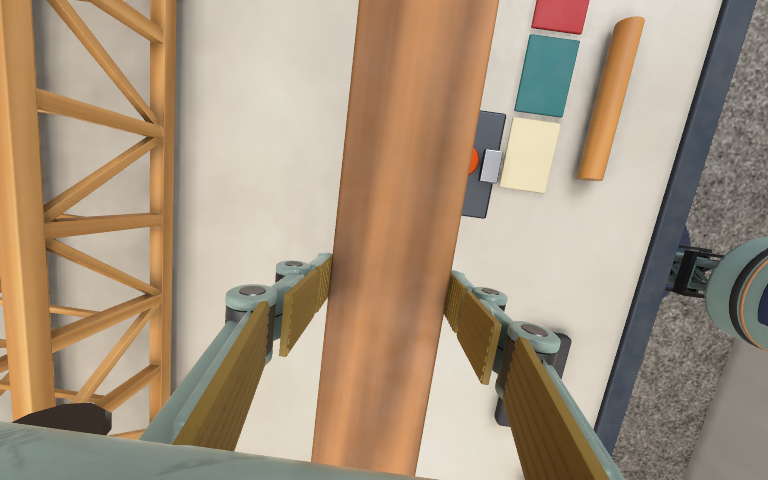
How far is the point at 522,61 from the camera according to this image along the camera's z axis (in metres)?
0.490

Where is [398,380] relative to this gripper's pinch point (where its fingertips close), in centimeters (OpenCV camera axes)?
(0.8, 7.4, 1.7)

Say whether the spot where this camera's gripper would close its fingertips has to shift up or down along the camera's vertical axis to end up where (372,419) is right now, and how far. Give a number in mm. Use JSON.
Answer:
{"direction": "down", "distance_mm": 109}

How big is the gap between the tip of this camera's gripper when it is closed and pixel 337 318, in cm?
4.7

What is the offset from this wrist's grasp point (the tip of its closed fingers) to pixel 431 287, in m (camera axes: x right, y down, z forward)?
(0.032, -0.002, 0.004)

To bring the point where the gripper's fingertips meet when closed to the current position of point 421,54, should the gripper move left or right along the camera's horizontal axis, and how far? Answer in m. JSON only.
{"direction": "right", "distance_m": 0.021}

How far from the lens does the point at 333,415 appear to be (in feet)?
0.727

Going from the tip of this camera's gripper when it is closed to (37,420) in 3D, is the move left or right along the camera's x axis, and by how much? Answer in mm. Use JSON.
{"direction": "left", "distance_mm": 44}

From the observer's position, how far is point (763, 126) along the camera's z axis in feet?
4.179

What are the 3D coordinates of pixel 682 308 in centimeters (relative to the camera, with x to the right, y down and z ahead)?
(156.9, 36.0, 142.1)

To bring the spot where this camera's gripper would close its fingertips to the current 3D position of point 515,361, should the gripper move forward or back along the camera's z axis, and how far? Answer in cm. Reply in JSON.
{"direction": "back", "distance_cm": 8.4}

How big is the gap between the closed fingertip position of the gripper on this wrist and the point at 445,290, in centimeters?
4.2

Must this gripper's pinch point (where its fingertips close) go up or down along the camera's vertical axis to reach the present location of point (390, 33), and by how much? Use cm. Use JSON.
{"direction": "up", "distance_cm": 17.2}

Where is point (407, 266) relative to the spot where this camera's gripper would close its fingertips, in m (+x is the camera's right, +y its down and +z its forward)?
(0.014, -0.017, 0.003)

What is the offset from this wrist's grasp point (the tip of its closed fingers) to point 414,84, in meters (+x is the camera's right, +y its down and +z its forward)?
(0.017, -0.141, -0.016)

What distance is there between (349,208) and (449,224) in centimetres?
7.3

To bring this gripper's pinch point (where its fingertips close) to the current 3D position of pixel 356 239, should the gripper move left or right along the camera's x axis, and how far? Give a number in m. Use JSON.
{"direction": "left", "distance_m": 0.024}

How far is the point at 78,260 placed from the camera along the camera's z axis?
0.383m

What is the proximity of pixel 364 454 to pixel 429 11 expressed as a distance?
33.3cm

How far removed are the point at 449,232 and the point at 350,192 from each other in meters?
0.077
